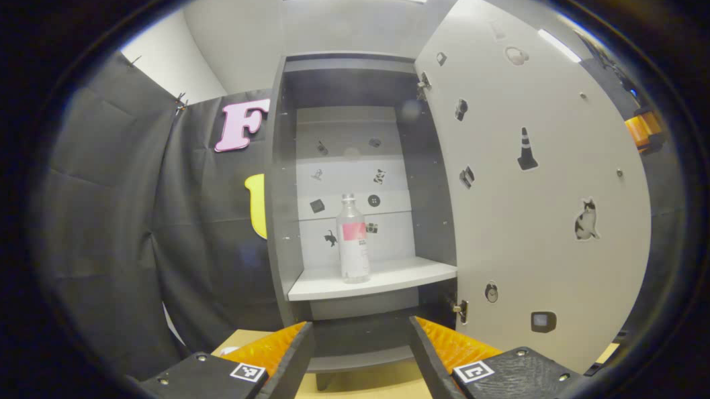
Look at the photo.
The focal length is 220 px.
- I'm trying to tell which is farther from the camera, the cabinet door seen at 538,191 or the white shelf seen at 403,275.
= white shelf
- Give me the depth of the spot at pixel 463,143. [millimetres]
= 378
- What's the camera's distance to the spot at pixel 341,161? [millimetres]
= 743
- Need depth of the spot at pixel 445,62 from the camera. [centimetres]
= 37
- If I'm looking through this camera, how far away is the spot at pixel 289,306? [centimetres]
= 34
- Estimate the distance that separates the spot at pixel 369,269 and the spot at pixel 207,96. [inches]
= 107
